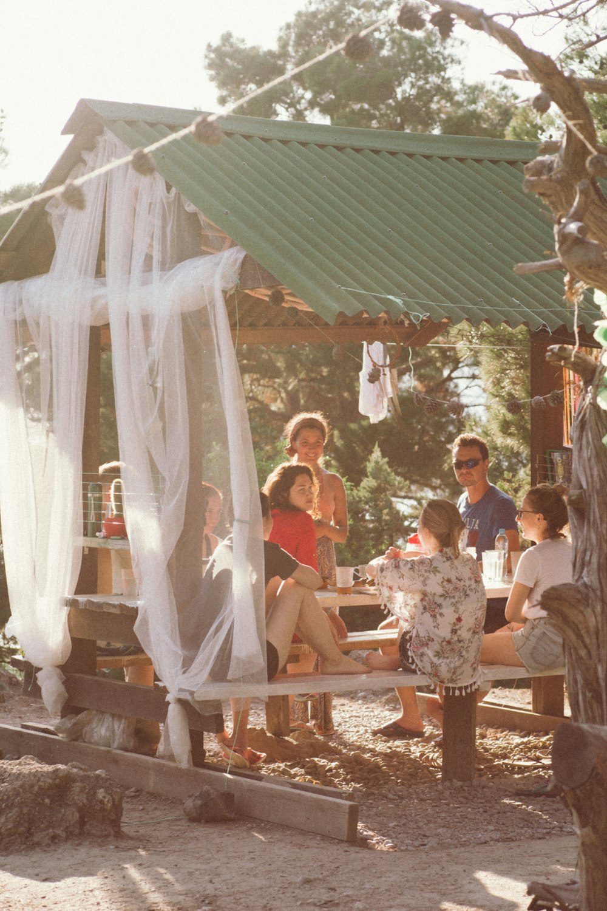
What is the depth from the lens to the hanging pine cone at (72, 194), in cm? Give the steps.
Edge pixels: (72, 182), (72, 208)
Real size across the view ≈ 10.0 cm
Apparent size = 208 − 182 = 26 px
Focal length ≈ 1100 px
Depth = focal length × real size ÷ apparent size = 1100 × 10.0 ÷ 26 = 423.1 cm
